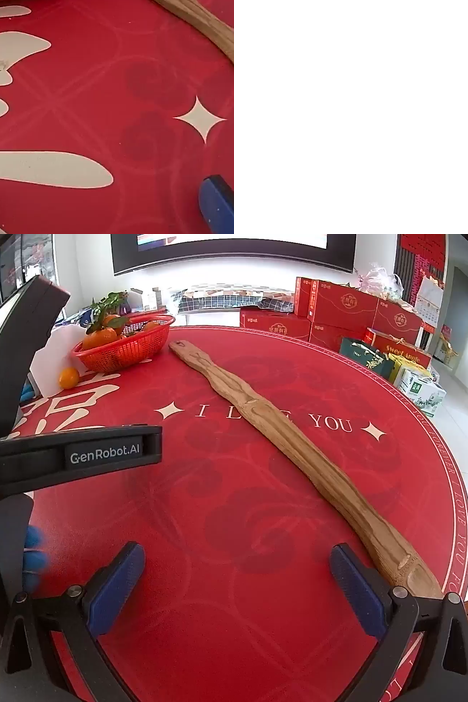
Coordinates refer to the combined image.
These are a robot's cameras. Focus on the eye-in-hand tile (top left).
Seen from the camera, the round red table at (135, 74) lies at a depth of 15.1 cm.
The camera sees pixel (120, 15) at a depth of 17.9 cm.
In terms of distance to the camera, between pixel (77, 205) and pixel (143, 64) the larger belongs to pixel (143, 64).
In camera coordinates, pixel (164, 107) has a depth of 14.0 cm.
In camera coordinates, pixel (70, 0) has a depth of 18.5 cm.
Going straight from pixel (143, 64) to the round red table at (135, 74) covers 1.0 cm.
